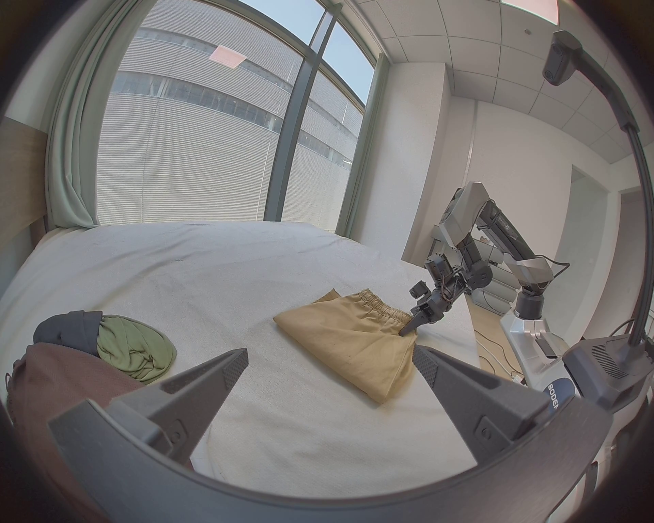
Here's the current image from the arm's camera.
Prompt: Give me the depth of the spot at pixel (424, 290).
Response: It's roughly 384 millimetres from the lens.

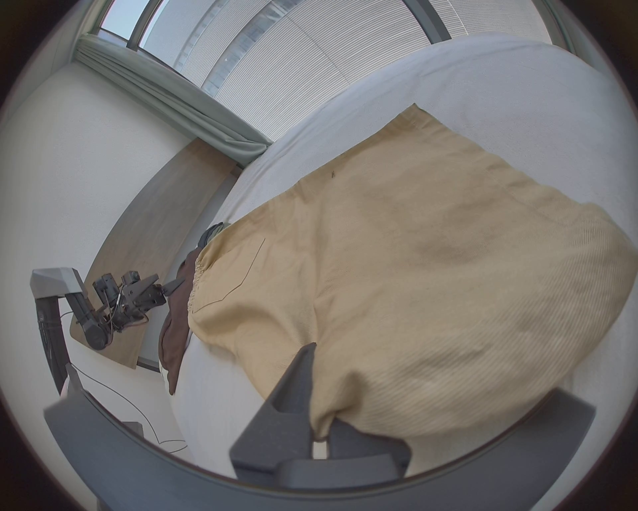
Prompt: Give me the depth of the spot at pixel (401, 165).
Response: It's roughly 154 millimetres from the lens.

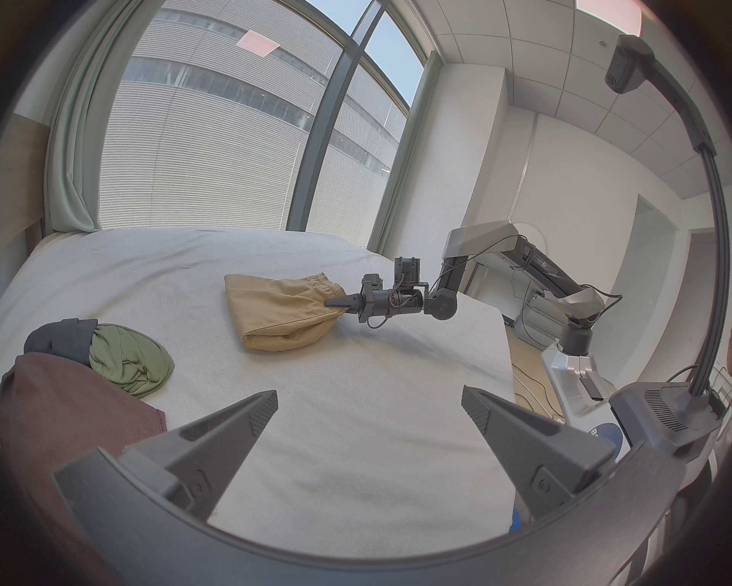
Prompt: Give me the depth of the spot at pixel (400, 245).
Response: It's roughly 2157 millimetres from the lens.

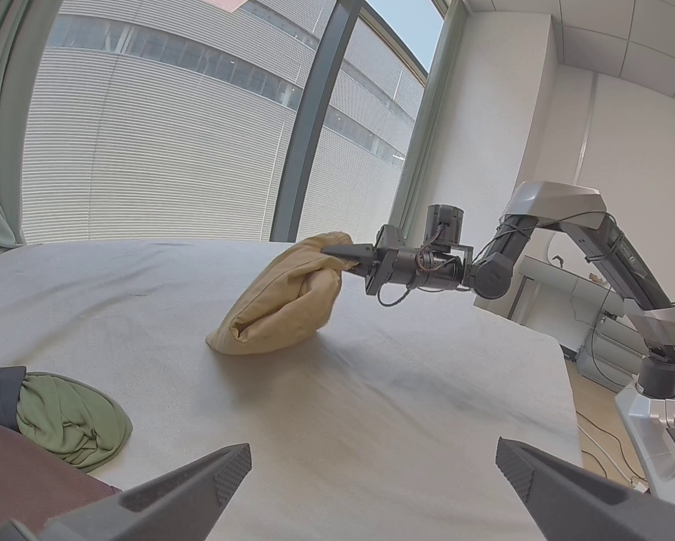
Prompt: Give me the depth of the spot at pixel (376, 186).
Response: It's roughly 2070 millimetres from the lens.

